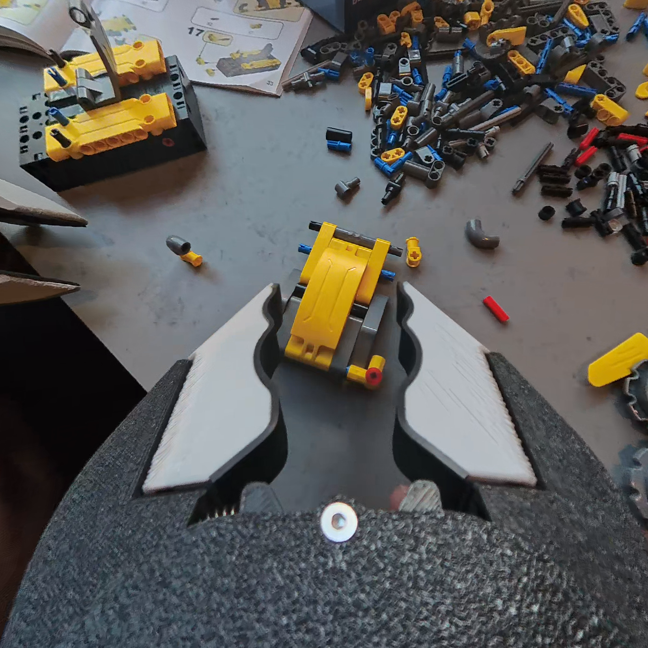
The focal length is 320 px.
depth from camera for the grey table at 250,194 Approximately 207 millimetres.
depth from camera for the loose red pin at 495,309 Approximately 165 millimetres.
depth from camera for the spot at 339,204 Approximately 197 millimetres.
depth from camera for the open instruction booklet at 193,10 Approximately 250 millimetres.
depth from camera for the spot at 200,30 Approximately 246 millimetres.
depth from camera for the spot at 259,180 Approximately 209 millimetres.
